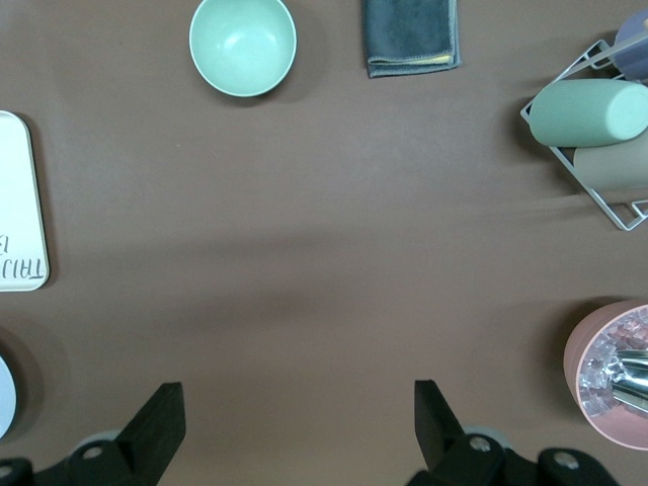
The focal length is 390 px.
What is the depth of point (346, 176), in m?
0.557
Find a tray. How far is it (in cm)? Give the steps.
Pixel: (23, 253)
Edge pixels: (24, 124), (24, 291)
Apparent span = 291 - 124 = 167 px
Actual span ≈ 25.2 cm
Depth = focal length × actual span / apparent span = 390 × 25.2 / 167 = 58.9 cm
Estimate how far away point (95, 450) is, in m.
0.103
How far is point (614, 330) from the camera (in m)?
0.531
